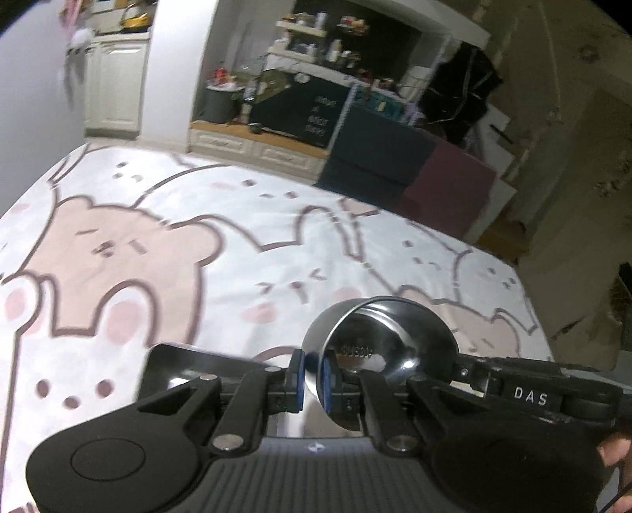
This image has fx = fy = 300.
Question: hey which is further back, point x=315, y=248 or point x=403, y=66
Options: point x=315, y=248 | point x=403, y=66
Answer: point x=403, y=66

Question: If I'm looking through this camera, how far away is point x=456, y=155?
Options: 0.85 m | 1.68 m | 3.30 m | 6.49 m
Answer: 1.68 m

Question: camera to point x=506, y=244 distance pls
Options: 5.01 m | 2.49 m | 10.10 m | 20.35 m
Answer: 2.49 m

